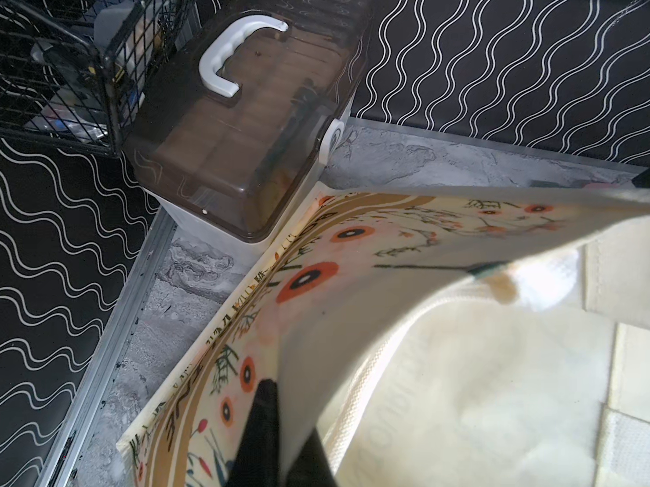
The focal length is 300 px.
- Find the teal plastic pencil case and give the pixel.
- I can't spot any teal plastic pencil case.
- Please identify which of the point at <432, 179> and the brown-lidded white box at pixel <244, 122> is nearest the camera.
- the brown-lidded white box at pixel <244, 122>
